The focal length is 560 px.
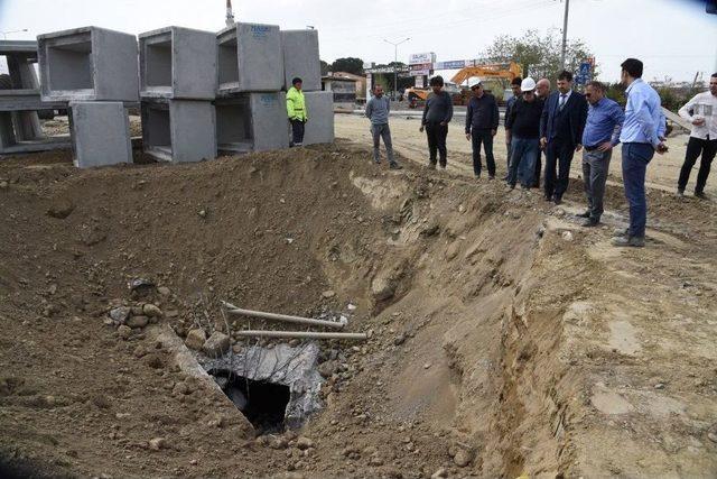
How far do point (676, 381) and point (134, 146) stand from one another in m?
12.4

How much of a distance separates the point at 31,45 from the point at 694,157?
13.7 m

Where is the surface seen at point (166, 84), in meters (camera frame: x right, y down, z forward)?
(-4.16, -3.35, 12.05)

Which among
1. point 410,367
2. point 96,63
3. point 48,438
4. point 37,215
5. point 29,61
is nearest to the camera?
point 48,438

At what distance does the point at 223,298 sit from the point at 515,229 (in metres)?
4.33

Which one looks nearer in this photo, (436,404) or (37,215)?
(436,404)

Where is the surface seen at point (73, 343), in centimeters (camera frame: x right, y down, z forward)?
(-329, 120, 642)

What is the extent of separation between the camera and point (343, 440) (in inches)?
209

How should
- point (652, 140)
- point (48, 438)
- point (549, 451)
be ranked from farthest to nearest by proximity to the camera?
point (652, 140) > point (48, 438) > point (549, 451)

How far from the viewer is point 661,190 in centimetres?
859

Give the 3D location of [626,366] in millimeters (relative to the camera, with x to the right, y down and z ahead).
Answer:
(1657, 782, 3439)

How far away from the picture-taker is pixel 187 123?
10852 millimetres

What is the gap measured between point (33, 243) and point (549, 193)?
720 centimetres

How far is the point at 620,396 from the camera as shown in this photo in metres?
3.15

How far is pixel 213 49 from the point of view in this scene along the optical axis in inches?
425

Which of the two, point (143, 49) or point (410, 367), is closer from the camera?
point (410, 367)

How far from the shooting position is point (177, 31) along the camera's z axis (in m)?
10.2

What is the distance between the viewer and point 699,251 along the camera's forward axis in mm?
5508

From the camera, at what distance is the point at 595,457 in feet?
8.98

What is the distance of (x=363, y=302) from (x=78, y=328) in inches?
144

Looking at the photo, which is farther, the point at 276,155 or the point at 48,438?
the point at 276,155

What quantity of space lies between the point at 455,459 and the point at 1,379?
395cm

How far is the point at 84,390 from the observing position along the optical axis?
539 cm
